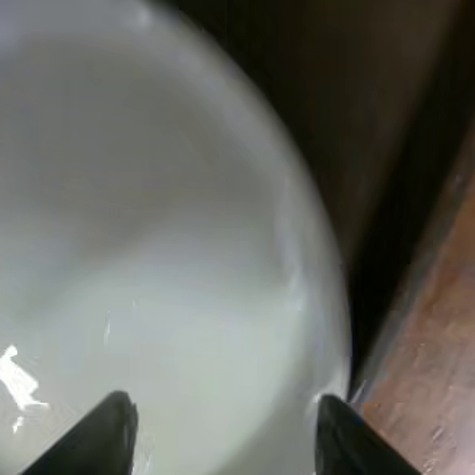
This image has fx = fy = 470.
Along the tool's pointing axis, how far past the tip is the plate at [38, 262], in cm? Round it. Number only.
6
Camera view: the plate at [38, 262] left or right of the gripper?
left
